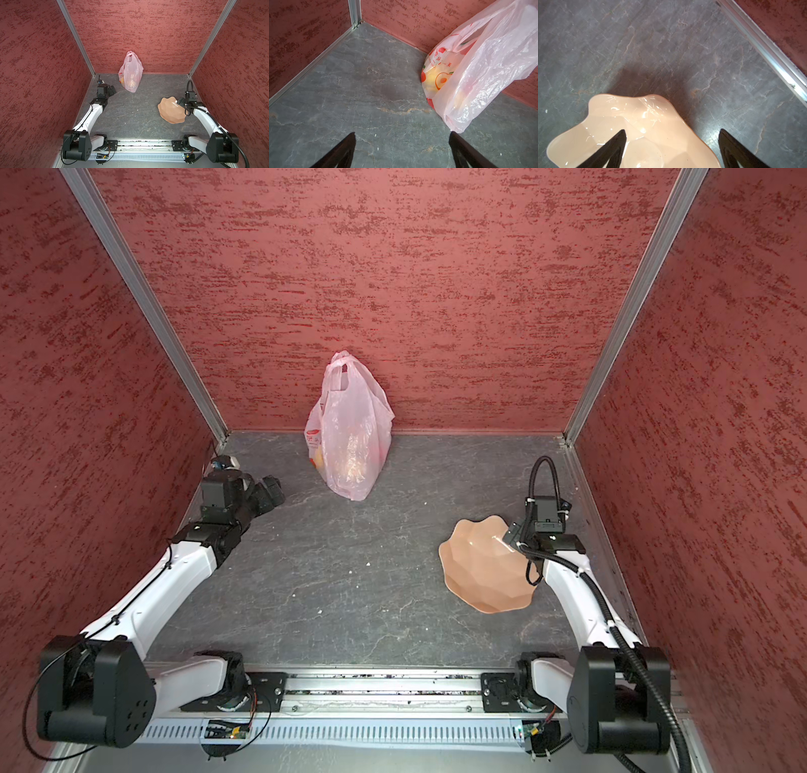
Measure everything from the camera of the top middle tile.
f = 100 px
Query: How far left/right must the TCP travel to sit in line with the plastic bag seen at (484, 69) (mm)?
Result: 200 mm to the right to line up with the plastic bag seen at (484, 69).
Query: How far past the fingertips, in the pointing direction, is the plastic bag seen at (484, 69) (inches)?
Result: Around 6 in to go.
